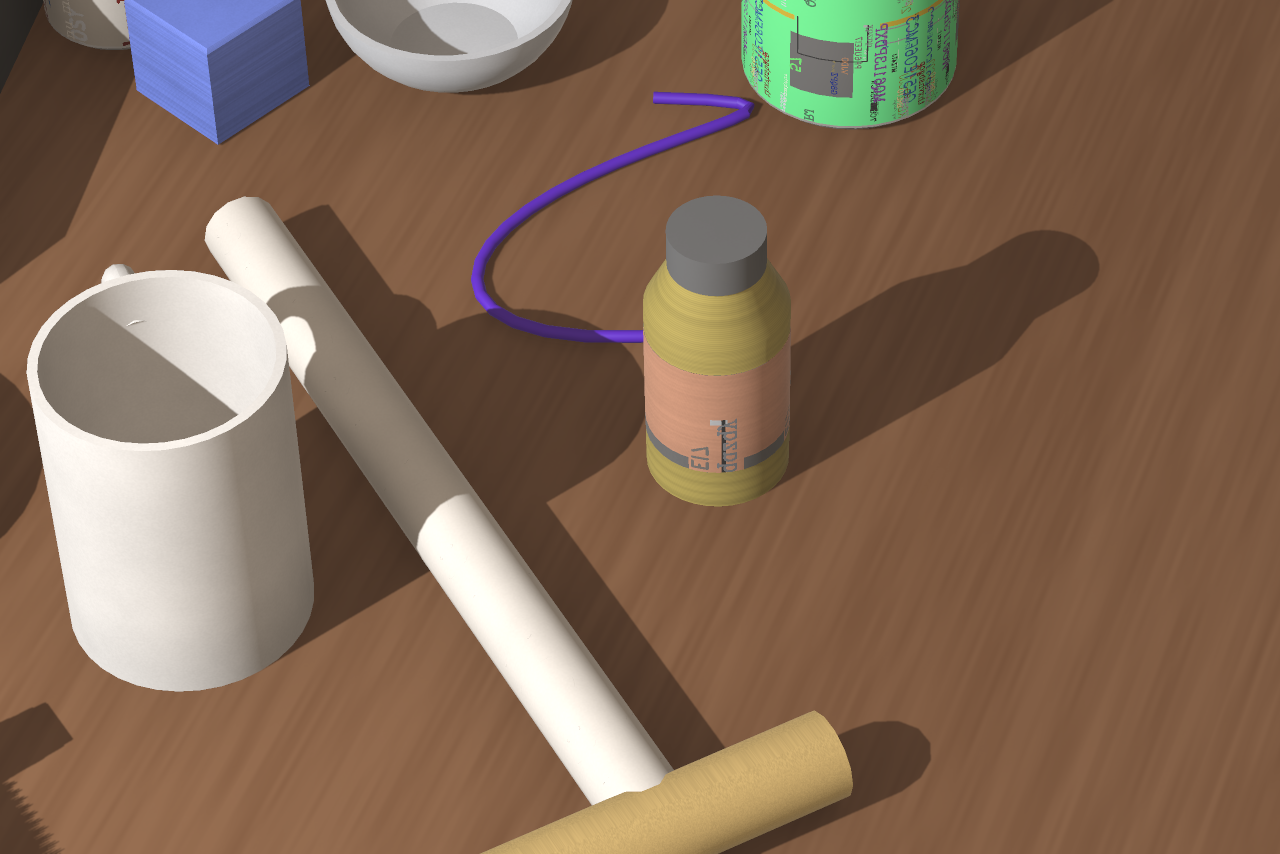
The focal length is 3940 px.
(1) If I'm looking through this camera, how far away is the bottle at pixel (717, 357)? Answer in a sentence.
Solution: The picture puts the bottle at pixel (717, 357) at a depth of 1.17 m.
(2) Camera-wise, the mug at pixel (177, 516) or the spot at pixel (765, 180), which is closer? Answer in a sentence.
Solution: Between the spot at pixel (765, 180) and the mug at pixel (177, 516), the nearer to the camera turns out to be the mug at pixel (177, 516).
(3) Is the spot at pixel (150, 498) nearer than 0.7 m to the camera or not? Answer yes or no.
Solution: no
